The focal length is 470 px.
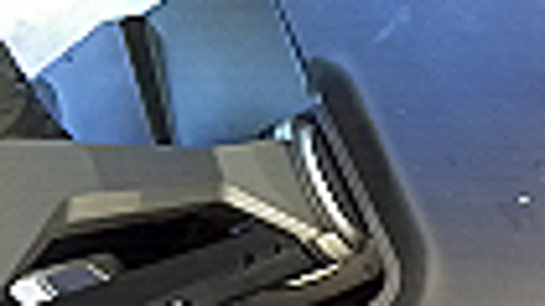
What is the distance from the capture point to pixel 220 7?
51.2cm

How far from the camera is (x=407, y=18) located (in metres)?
0.396

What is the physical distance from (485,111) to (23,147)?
32.7cm

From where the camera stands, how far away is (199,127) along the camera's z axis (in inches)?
20.23

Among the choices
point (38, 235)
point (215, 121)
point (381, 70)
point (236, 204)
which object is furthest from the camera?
point (215, 121)

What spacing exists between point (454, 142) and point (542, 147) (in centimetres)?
6.2

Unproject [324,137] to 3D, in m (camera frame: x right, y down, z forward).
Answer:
(0.042, -0.013, 0.380)

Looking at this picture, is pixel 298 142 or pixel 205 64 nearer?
pixel 298 142

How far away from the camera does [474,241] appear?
36.4 cm

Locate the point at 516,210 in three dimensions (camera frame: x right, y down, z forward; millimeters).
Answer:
(184, 43, 354)

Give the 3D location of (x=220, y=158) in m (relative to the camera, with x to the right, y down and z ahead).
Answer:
(-0.030, 0.003, 0.272)

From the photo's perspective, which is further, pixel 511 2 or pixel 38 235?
pixel 511 2

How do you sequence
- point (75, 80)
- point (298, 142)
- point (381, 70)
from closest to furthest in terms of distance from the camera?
point (298, 142), point (381, 70), point (75, 80)

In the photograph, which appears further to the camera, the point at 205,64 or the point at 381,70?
the point at 205,64

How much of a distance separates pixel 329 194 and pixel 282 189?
0.053m

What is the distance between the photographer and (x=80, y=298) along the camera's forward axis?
7.45 inches

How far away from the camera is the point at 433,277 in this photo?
372mm

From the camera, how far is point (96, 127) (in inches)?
22.32

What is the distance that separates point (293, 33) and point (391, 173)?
0.525 ft

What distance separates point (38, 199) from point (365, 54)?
309 mm

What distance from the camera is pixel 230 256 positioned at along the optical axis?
0.884 feet

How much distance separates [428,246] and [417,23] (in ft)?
0.609

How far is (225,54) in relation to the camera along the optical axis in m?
0.506
